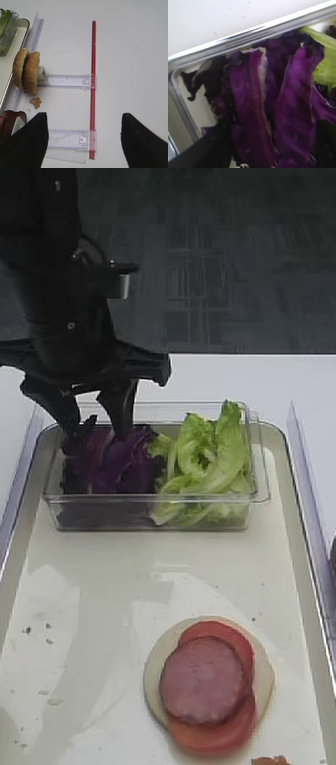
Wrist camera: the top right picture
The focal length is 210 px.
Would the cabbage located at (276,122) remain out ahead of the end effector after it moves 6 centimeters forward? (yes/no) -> No
